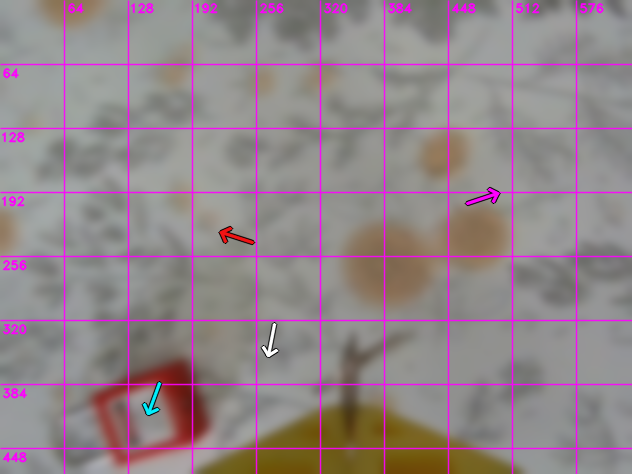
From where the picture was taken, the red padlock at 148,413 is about 23cm away.
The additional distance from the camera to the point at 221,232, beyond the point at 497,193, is 4cm.
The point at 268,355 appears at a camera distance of 23cm.
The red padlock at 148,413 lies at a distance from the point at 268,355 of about 6cm.
